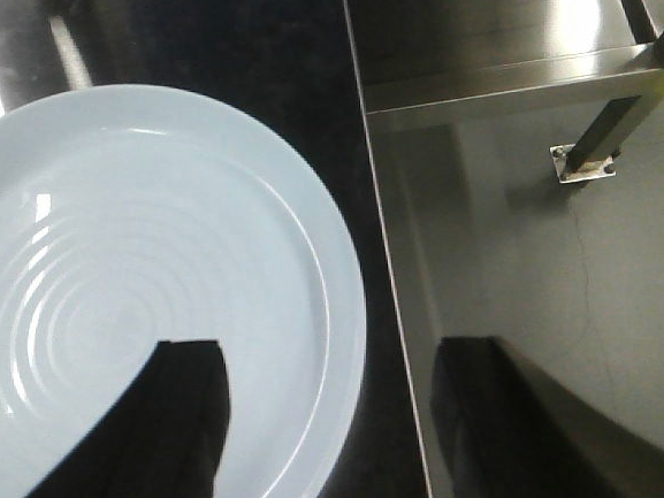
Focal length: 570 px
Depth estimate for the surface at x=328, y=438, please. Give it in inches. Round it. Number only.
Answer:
7
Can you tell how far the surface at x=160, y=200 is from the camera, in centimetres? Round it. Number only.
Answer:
22
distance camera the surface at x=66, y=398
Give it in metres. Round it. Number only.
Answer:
0.20
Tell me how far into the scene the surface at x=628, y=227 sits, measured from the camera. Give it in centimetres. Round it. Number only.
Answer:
106
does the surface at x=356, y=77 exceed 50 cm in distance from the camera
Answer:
Nope.
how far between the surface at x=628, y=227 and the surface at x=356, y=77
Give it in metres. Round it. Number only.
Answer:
0.98
